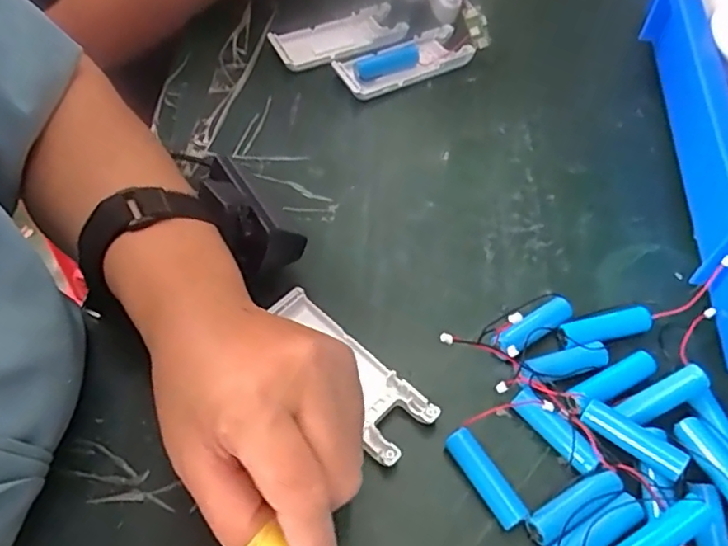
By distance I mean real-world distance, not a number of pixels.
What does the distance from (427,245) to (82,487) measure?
0.747 ft

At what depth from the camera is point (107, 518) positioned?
28.5cm

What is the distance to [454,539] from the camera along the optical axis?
287 mm

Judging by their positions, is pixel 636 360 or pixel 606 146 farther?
pixel 606 146

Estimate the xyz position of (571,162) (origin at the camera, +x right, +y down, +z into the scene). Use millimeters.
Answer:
(142, -76, 418)

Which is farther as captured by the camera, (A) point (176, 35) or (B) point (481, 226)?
(A) point (176, 35)

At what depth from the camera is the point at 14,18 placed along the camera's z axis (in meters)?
0.307

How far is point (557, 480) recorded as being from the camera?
0.304 meters

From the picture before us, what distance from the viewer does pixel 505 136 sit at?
1.409 feet

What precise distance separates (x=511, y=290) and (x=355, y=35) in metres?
0.250

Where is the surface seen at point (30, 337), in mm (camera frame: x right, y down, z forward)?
(-146, 28, 269)

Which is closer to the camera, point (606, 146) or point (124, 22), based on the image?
point (606, 146)

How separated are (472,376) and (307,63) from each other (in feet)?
0.898

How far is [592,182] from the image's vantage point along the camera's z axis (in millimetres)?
408

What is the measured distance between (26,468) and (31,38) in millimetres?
209

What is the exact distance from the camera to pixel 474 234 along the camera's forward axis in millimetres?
384

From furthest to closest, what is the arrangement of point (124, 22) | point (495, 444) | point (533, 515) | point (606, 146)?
1. point (124, 22)
2. point (606, 146)
3. point (495, 444)
4. point (533, 515)

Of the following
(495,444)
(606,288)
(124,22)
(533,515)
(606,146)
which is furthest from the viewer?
(124,22)

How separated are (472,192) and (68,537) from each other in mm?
296

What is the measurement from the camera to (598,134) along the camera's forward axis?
1.461 ft

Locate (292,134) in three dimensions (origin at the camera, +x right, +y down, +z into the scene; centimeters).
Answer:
(-5.0, -9.7, 43.1)

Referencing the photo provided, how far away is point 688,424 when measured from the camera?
1.011 feet
